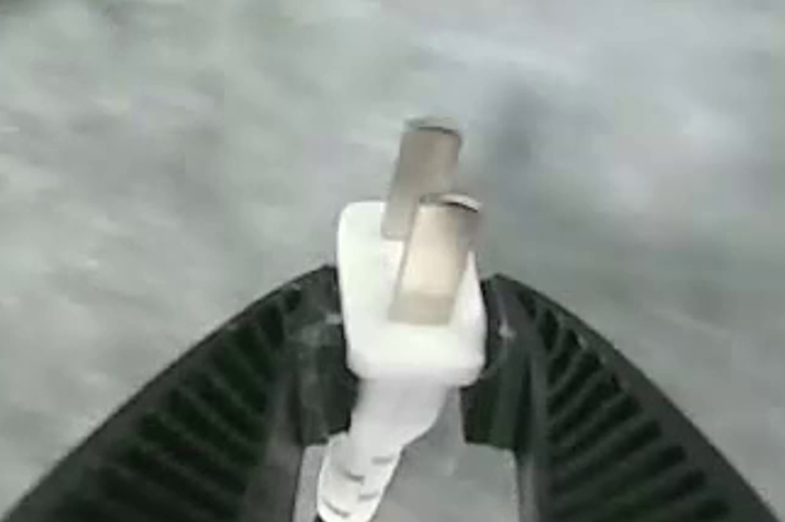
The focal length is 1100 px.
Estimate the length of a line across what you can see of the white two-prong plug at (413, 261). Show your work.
True span ≈ 4.0 cm
Opposite edges: (398, 459), (424, 121)
Span in pixels = √((424 − 398)² + (459 − 121)²) = 339 px
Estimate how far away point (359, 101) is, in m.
0.14
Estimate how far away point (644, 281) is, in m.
0.15
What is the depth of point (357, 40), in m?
0.13
